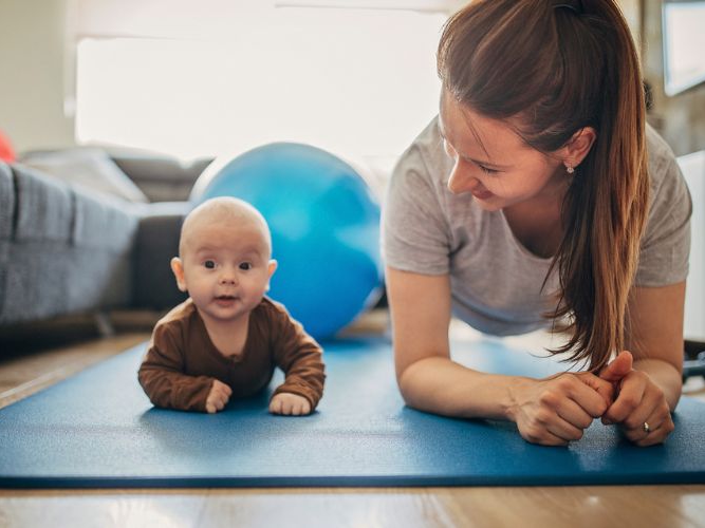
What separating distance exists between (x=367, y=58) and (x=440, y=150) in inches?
146

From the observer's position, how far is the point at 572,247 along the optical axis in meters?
0.87

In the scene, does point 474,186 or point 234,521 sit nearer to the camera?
point 234,521

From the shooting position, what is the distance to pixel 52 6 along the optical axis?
409 centimetres

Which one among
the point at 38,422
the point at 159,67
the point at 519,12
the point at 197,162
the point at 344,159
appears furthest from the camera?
the point at 159,67

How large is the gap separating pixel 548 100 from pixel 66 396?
0.99 m

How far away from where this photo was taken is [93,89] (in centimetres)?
425

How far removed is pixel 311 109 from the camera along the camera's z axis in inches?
174

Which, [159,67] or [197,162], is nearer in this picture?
[197,162]

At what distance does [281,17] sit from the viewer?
443cm

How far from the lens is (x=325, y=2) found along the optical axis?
4461 mm

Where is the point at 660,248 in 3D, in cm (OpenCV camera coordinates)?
(48, -2, 97)

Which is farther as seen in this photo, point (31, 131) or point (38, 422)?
point (31, 131)

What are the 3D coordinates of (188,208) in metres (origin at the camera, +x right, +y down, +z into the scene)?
(-0.58, -0.20, 2.20)

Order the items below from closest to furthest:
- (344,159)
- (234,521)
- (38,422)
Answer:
(234,521), (38,422), (344,159)

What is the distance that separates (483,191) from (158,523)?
1.87 ft

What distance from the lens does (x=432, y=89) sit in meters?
4.51

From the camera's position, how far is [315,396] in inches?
42.2

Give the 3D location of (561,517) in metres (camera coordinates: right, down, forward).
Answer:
(0.20, 0.24, 0.60)

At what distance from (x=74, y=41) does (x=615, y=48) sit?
4272 millimetres

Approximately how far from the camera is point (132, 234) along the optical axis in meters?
2.60

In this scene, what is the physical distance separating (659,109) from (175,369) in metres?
2.27

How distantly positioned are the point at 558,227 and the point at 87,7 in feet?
13.8
